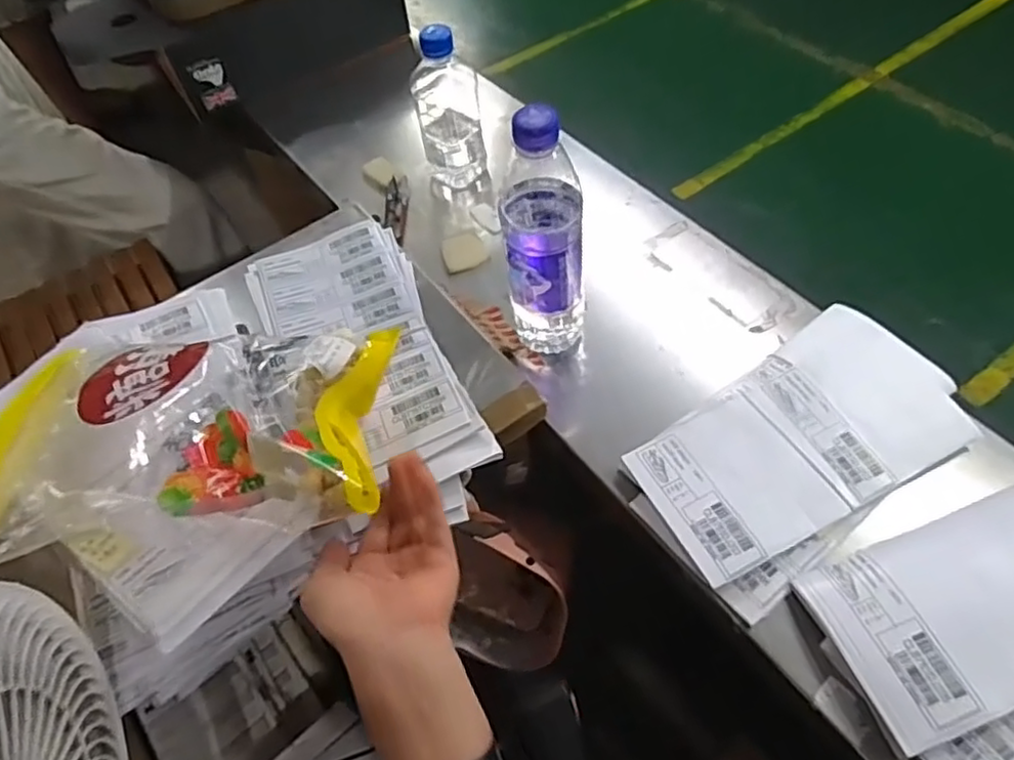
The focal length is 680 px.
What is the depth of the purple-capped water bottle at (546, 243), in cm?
52.8
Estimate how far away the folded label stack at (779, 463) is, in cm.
53.2
